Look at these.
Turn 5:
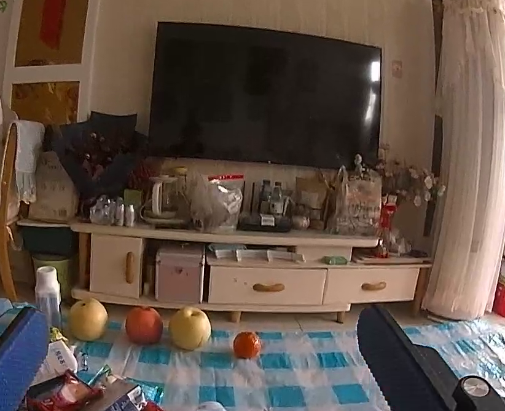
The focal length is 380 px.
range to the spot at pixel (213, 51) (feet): 6.0
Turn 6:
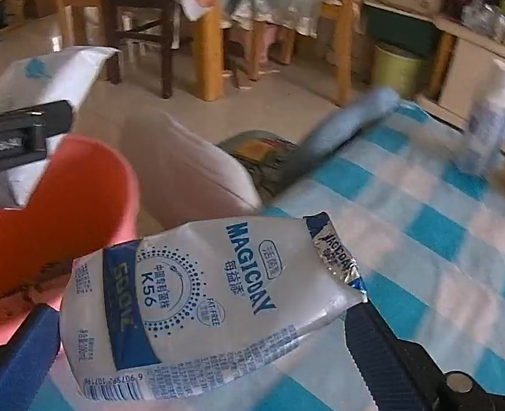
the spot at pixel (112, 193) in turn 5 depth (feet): 5.7
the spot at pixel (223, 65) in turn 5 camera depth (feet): 6.0
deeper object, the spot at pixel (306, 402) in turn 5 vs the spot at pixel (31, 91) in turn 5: spot at pixel (31, 91) in turn 5
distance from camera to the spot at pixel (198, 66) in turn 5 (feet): 6.0
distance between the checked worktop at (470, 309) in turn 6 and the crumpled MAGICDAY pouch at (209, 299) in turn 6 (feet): 0.8
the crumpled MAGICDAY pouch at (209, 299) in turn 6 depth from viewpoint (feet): 0.4
